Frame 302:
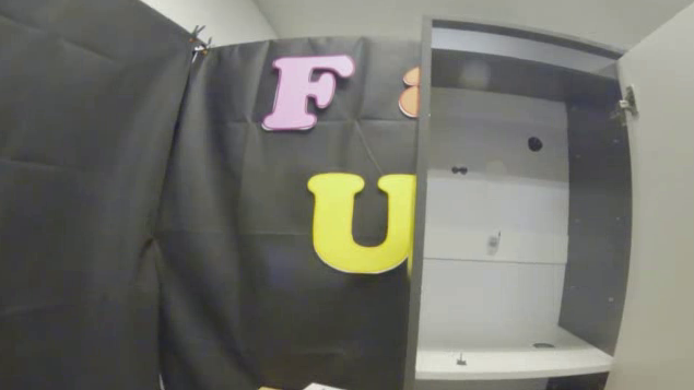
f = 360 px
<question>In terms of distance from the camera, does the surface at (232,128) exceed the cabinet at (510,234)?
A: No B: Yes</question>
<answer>B</answer>
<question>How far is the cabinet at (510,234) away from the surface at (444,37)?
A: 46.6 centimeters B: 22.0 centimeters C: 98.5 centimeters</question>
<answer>A</answer>
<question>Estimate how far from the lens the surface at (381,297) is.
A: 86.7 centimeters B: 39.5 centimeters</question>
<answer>A</answer>
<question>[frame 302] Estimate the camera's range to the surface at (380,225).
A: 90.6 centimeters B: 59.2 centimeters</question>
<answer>A</answer>
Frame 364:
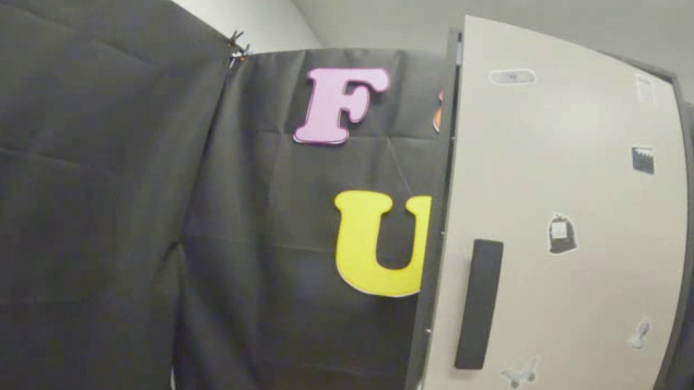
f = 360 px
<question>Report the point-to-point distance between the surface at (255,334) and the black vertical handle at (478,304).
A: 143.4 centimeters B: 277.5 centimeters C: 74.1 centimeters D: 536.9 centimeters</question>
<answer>C</answer>
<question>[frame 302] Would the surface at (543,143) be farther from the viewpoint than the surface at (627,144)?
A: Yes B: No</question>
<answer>A</answer>
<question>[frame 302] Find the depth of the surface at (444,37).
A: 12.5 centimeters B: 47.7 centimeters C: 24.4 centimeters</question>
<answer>B</answer>
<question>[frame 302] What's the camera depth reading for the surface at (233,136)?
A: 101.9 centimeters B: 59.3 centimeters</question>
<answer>A</answer>
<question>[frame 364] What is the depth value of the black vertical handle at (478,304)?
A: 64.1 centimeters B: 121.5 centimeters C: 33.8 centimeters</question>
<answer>C</answer>
